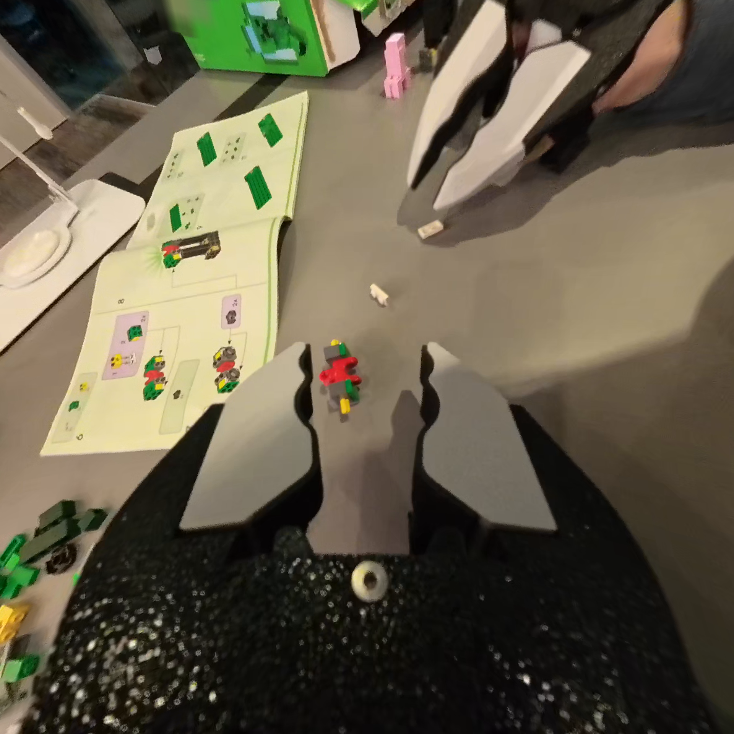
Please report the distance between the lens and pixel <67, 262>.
roughly 318 millimeters
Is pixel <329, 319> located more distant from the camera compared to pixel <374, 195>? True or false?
false
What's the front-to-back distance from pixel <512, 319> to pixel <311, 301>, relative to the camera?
roughly 42 millimeters
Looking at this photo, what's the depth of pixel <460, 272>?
roughly 205 millimeters
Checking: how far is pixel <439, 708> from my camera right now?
roughly 38 millimeters
